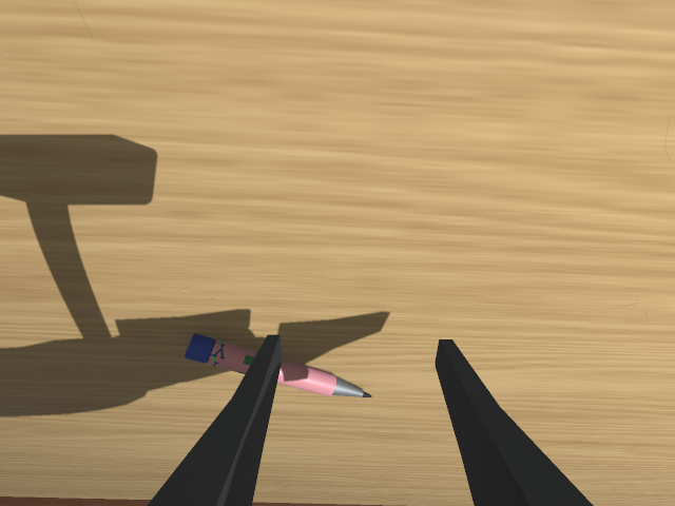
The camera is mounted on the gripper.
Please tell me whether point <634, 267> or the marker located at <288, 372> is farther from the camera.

marker located at <288, 372>

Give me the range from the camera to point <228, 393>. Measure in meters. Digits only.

0.291

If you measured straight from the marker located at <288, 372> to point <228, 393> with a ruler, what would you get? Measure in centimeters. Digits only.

8.8

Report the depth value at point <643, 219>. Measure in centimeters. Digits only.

15.9

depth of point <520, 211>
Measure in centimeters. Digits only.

15.7

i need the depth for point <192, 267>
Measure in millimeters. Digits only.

184

